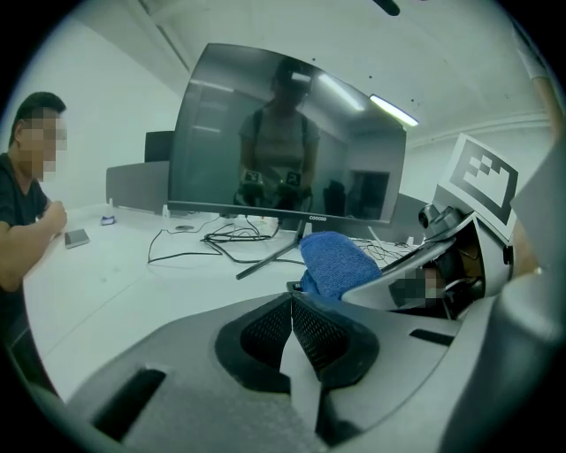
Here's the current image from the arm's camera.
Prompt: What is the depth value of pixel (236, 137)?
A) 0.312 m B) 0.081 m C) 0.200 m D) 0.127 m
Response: C

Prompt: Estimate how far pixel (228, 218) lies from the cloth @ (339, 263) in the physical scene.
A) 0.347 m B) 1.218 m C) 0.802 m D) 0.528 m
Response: D

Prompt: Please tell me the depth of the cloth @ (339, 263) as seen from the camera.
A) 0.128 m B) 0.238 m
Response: A

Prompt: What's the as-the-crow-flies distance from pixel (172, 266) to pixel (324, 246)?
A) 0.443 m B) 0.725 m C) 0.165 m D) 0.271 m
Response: D

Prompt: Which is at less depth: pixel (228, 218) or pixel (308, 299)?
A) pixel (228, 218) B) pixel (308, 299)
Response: B

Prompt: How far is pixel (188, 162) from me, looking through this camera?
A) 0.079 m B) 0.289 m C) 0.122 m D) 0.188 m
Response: D

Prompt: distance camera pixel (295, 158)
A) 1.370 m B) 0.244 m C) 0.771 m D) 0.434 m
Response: B

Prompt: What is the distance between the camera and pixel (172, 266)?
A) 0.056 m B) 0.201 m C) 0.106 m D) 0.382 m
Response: B

